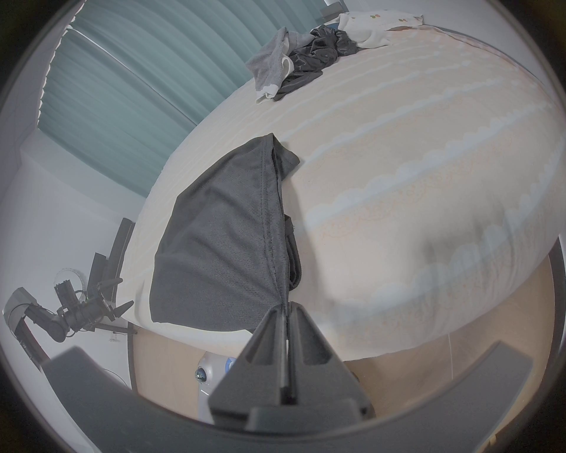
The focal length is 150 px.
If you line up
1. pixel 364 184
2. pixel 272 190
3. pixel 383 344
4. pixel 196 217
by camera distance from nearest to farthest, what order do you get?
pixel 383 344, pixel 364 184, pixel 272 190, pixel 196 217

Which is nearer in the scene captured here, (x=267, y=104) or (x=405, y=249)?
(x=405, y=249)

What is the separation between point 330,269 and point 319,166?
10.1cm

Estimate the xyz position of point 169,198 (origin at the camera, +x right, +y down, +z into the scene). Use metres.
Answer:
(-0.397, -0.100, 0.455)

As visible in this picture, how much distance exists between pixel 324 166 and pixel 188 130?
6.269 feet

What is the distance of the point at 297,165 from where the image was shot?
0.525 feet

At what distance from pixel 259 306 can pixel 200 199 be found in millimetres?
170

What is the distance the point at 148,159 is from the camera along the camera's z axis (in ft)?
4.850

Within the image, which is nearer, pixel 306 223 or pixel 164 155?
pixel 306 223

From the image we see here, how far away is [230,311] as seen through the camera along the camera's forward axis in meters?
0.124

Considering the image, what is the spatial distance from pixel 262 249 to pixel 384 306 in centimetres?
10.0

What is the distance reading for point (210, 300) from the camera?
5.48 inches

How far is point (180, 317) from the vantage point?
157mm

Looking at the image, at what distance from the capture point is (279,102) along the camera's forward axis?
28.6 centimetres

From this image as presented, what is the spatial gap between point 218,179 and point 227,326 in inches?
6.87

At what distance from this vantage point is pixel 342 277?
9.7cm

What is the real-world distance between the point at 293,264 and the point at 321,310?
3.9 cm

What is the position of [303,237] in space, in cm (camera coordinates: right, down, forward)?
(1.7, 0.9, 12.4)

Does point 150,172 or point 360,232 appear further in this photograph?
point 150,172

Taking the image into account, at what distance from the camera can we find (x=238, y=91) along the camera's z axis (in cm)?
76.7

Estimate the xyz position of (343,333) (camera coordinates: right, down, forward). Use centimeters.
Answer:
(4.0, 7.1, 8.5)

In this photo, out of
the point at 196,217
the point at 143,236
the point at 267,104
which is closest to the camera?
the point at 196,217

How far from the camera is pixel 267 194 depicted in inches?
5.77
